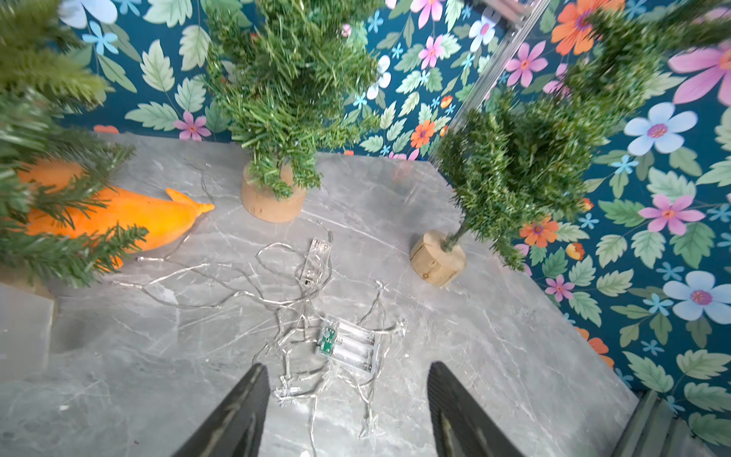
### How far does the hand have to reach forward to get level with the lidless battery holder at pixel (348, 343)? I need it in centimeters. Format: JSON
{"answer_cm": 18.3}

